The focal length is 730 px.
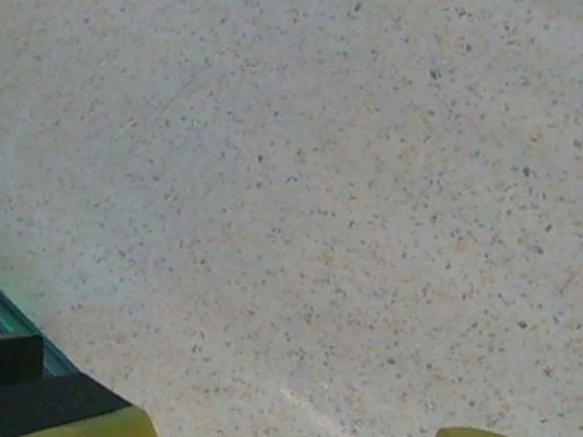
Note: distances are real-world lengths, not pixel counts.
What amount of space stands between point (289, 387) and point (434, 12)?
223 mm

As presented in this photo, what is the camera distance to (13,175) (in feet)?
1.820

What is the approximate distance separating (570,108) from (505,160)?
39 millimetres

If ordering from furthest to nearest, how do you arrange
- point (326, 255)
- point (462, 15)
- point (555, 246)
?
point (326, 255) → point (462, 15) → point (555, 246)

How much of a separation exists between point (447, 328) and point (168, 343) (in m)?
0.181

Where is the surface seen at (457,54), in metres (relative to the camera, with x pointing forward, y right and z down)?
(0.387, 0.087, -0.087)

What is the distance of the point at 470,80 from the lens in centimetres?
38.2

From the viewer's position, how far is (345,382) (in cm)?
40.2

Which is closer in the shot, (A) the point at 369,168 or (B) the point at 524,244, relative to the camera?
(B) the point at 524,244

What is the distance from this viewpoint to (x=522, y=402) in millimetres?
355

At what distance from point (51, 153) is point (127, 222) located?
97mm

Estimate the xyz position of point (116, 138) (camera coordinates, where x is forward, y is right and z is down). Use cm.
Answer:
(50.3, -12.3, -5.6)

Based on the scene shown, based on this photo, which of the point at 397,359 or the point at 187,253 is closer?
the point at 397,359

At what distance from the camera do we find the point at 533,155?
1.190 feet

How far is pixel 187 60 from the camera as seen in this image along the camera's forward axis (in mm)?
478

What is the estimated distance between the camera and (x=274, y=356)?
0.424 m

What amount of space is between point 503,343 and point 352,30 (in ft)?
0.624

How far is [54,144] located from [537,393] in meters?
0.371

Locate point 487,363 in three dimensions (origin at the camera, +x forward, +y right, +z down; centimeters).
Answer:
(36.5, 9.5, 7.1)

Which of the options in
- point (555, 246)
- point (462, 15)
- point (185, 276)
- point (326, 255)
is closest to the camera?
point (555, 246)

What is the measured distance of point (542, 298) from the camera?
355mm

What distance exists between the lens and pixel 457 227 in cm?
37.9
